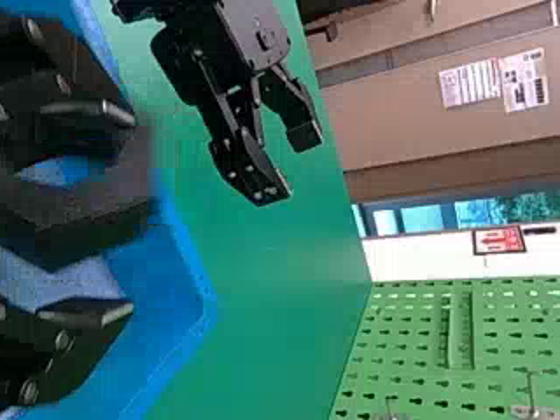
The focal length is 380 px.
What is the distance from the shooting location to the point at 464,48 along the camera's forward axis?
6.663ft

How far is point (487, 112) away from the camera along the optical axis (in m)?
2.062

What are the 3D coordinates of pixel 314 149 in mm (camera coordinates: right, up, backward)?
(85, 149, -932)

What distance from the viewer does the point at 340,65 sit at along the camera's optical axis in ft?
7.685

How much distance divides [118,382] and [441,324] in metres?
0.828

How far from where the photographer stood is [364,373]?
0.866m

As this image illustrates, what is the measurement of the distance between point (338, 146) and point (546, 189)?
5.649ft

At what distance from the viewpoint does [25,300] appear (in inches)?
12.29

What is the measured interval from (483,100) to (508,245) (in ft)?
3.717

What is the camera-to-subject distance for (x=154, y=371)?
0.305 m

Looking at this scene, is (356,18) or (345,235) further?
(356,18)

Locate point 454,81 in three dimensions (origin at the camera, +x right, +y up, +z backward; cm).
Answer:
(97.4, 72.0, -206.8)

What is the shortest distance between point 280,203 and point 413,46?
6.033 feet

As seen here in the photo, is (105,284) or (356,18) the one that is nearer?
(105,284)

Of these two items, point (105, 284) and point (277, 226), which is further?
point (277, 226)

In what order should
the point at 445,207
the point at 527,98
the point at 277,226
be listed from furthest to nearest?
the point at 445,207, the point at 527,98, the point at 277,226

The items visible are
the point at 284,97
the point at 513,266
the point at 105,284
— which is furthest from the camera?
the point at 513,266

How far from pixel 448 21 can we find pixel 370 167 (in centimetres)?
93.1

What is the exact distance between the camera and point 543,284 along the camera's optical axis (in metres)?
0.926

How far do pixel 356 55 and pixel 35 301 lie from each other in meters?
2.300

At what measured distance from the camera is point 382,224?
3338 mm

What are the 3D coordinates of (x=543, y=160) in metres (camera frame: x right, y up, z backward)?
(1.486, 0.282, -2.056)

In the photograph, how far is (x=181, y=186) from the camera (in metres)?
0.514
